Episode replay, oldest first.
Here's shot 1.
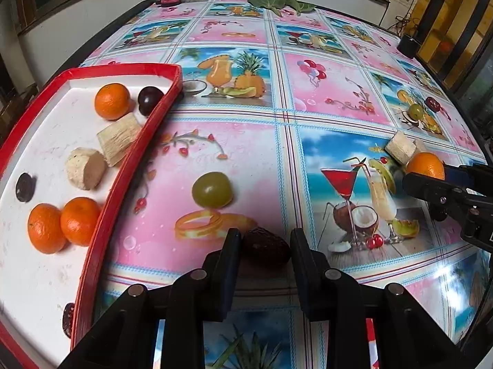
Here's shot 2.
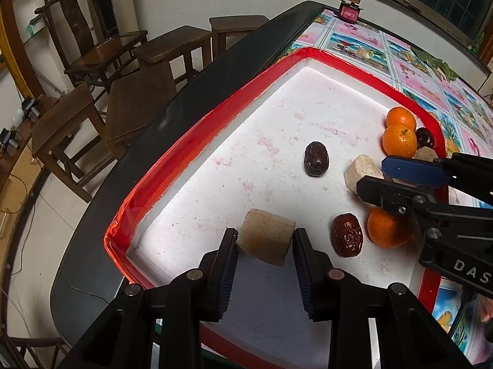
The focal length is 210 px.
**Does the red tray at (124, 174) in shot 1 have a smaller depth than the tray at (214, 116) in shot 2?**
yes

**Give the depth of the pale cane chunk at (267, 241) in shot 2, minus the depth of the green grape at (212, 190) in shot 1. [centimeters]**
-2cm

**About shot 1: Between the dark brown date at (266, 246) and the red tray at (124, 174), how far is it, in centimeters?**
10cm

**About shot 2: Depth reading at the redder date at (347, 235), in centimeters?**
12cm

